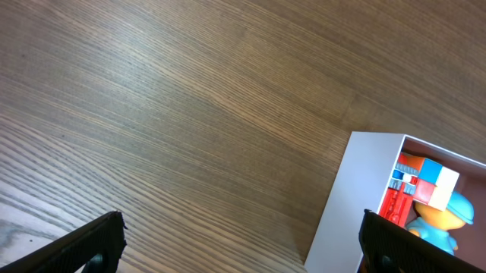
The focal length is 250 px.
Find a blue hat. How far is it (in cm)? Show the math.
Position in the image: (459, 205)
Endpoints: (456, 216), (467, 200)
Span in the image = √((467 - 456)² + (216 - 200)²) = 19 px
Physical span ≈ 2.3 cm
Depth = focal length × physical span / span in the image = 250 × 2.3 / 19 = 30.3 cm
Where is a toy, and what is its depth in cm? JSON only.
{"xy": [429, 227], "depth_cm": 31.0}
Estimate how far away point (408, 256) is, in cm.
6.8
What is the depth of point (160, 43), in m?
0.29
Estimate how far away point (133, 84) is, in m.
0.29
